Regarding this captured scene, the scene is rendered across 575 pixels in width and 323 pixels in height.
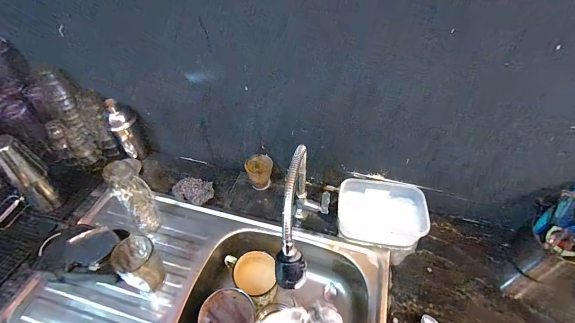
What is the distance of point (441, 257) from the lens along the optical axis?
2.251 ft

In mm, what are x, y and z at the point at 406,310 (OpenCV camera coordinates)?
(243, 306, 613)

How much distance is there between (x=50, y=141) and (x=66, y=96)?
0.14m

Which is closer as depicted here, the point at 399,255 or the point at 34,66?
the point at 399,255

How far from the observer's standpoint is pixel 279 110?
0.73m

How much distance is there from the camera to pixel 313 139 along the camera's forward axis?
2.464 feet

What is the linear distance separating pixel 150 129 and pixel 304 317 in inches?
26.31

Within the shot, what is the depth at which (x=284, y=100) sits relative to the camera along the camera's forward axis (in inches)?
28.37

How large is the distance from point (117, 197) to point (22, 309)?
0.29 meters

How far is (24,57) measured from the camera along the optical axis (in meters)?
0.77

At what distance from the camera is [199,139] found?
0.85 meters

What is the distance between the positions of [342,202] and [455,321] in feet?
1.10

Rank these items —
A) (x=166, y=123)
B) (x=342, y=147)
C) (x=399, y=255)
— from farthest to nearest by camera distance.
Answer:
1. (x=166, y=123)
2. (x=342, y=147)
3. (x=399, y=255)

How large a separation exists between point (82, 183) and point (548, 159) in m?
1.14

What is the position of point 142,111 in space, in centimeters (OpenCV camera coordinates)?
(-40.3, -14.1, 83.3)

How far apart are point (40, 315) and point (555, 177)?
3.647 ft

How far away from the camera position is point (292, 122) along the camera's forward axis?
28.78 inches

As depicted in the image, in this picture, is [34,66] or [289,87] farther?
[34,66]

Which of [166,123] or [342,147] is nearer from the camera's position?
[342,147]

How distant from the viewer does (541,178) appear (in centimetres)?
65.1

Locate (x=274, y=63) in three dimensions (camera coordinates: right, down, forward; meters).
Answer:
(-0.030, -0.227, 0.693)

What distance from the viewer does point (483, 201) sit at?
72.0 cm

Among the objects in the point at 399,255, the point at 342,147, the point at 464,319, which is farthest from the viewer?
the point at 342,147
